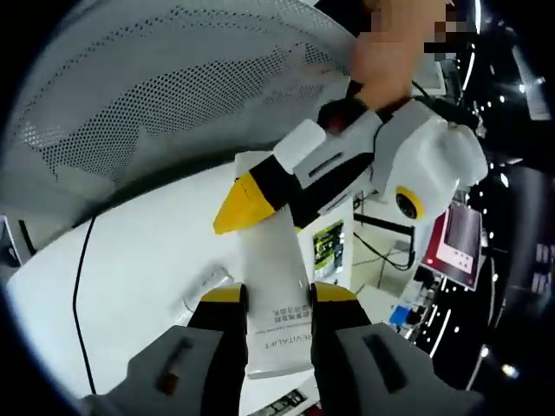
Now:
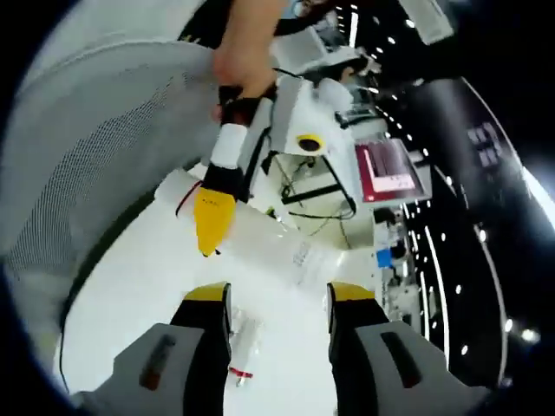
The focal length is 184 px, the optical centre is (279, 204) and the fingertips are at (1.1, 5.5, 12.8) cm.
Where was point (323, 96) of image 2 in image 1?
[452, 151]
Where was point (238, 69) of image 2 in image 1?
[369, 66]
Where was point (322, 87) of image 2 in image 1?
[455, 138]
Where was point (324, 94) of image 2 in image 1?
[454, 149]
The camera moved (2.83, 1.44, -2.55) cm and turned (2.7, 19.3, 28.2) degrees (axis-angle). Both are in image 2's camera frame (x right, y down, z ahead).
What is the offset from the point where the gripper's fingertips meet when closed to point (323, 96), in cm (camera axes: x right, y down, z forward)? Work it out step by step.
Match in image 1: (452, 151)
Lens distortion: too large to triangulate
Estimated depth ~ 14.8 cm
Right of the camera ~ 4.2 cm
Down from the camera ~ -10.2 cm
From the fingertips = (right, down, depth) - fingertips = (4.2, -10.2, 14.8) - (1.1, 5.5, 12.8) = (3.1, -15.7, 2.0) cm
Would closing now pinch that exact spot? no
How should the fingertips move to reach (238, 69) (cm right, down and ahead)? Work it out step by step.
Match in image 1: (369, 66)
Lens distortion: too large to triangulate
Estimated depth ~ 13.9 cm
Right of the camera ~ -3.9 cm
Down from the camera ~ -13.1 cm
From the fingertips = (right, down, depth) - fingertips = (-3.9, -13.1, 13.9) - (1.1, 5.5, 12.8) = (-5.0, -18.6, 1.1) cm
Would closing now pinch that exact spot? no
